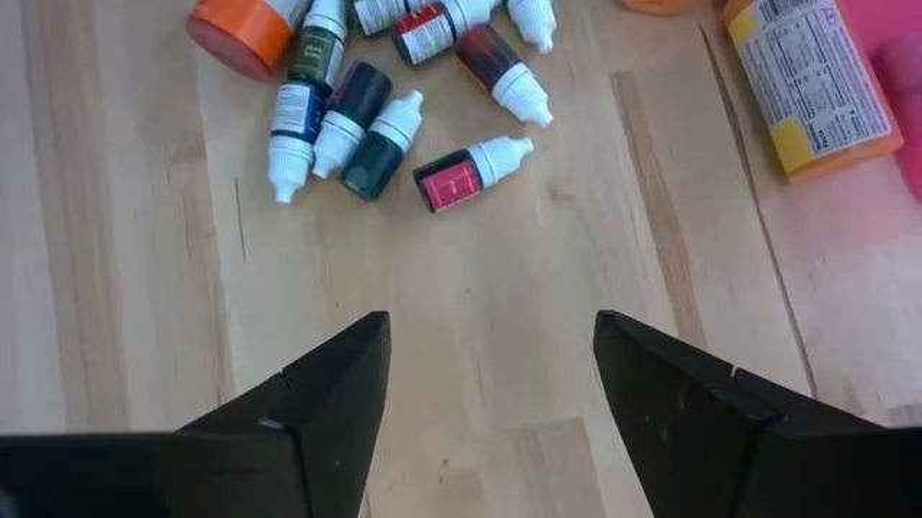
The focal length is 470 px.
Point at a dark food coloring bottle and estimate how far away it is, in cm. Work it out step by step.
Location: (453, 179)
Edge pixels: (420, 194), (532, 143)
Apparent span = sqrt((532 - 420)^2 + (194 - 143)^2) = 123 px
Real span ≈ 4.9 cm
Depth = focal length * real span / apparent span = 470 * 4.9 / 123 = 18.7 cm
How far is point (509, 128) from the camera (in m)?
0.197
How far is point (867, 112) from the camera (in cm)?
15.7
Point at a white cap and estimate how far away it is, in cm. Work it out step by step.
Location: (497, 156)
Edge pixels: (496, 138), (511, 171)
Apparent span = sqrt((511 - 496)^2 + (171 - 138)^2) = 36 px
Real span ≈ 1.4 cm
Depth = focal length * real span / apparent span = 470 * 1.4 / 36 = 18.3 cm
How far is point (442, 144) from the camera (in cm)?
19.7
